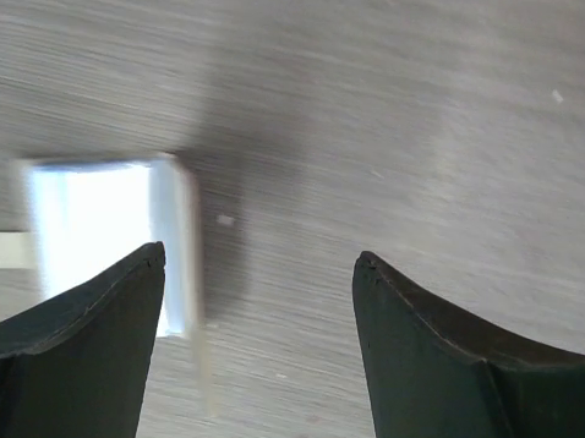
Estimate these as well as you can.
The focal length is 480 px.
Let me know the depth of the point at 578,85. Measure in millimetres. 230 millimetres.
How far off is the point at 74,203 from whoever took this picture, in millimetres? 250 millimetres.
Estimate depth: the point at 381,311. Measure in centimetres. 11.5 centimetres.
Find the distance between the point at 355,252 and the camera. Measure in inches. 10.1 inches.
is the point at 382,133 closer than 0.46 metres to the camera Yes.
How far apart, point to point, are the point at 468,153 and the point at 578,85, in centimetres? 5.8 centimetres.
